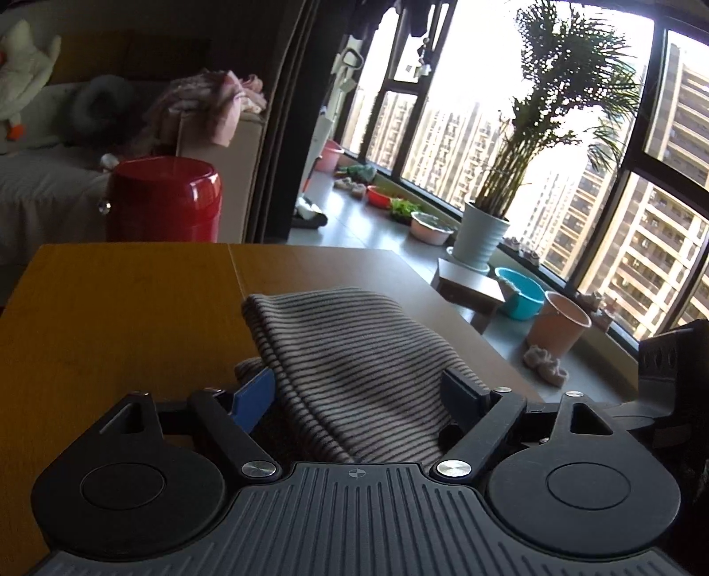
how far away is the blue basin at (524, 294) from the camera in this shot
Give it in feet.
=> 5.9 ft
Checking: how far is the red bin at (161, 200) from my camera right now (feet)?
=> 1.7 ft
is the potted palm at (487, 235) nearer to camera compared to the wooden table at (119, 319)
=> no
